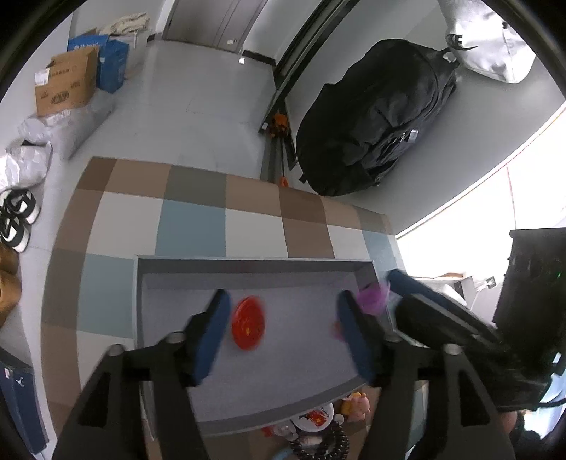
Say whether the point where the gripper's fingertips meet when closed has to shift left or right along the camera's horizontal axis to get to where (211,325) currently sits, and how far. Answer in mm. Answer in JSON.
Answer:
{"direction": "left", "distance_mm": 30}

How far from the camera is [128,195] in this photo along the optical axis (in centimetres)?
16.0

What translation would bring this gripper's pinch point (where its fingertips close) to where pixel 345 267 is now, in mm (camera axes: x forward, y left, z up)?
(46, -53, 13)

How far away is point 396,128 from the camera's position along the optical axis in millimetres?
329

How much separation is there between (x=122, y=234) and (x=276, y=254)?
145 millimetres

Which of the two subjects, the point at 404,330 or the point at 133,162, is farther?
the point at 133,162

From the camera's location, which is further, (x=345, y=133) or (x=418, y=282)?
(x=345, y=133)

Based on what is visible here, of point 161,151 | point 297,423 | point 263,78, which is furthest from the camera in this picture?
point 263,78

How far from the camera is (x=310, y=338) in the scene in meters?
0.18

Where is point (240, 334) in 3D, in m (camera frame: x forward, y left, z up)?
(0.147, 0.030, -0.068)

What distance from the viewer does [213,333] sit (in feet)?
0.28

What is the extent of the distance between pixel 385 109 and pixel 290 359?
41.3cm

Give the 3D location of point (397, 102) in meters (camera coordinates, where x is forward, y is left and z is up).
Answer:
(0.292, -0.206, 0.248)

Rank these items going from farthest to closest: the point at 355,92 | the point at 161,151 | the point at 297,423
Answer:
the point at 161,151, the point at 355,92, the point at 297,423

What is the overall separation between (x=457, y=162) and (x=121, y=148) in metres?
1.01

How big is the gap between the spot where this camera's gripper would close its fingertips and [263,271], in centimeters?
2.5

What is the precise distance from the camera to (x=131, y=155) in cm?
60.9

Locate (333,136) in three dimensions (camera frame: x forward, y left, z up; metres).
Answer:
(0.420, -0.110, 0.224)

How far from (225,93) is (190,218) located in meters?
1.26

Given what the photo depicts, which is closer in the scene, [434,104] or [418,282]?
[418,282]

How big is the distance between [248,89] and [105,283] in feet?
4.96

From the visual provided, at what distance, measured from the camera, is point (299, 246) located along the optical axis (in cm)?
23.1

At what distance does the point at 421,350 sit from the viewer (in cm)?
6.2

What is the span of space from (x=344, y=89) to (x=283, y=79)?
1.41 m

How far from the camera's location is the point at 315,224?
10.07 inches

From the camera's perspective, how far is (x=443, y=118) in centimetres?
31.2

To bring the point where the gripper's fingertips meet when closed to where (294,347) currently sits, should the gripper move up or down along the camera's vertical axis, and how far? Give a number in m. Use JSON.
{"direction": "down", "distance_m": 0.055}
